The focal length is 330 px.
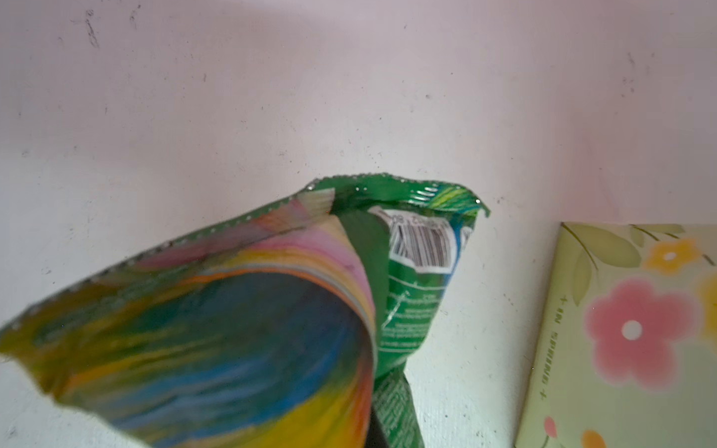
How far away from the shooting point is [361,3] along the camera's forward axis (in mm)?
254

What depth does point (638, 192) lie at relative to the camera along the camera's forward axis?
38.6 cm

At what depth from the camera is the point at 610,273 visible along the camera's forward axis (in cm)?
27.5

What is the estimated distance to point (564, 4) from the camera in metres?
0.344

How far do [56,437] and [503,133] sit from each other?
1.245ft

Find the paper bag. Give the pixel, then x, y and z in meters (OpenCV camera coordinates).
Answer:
[661, 344], at (0.175, 0.065, 0.228)

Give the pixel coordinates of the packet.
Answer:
(247, 344)

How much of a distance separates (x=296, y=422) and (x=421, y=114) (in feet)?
0.824

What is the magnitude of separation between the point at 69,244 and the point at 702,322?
36.1cm

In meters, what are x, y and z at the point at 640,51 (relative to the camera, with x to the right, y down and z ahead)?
(0.300, -0.175, 0.390)

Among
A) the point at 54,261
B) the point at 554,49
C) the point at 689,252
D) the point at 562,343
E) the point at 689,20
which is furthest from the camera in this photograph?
the point at 689,20

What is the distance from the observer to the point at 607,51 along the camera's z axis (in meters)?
0.369

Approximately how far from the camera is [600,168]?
36.2 centimetres

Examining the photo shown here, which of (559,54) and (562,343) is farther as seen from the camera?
(559,54)

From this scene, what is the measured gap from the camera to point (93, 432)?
18.8 cm

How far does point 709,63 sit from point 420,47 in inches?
15.79

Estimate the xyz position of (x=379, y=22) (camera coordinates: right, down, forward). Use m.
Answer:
(0.016, -0.151, 0.260)

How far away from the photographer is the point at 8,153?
0.538ft

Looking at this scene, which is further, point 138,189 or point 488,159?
point 488,159
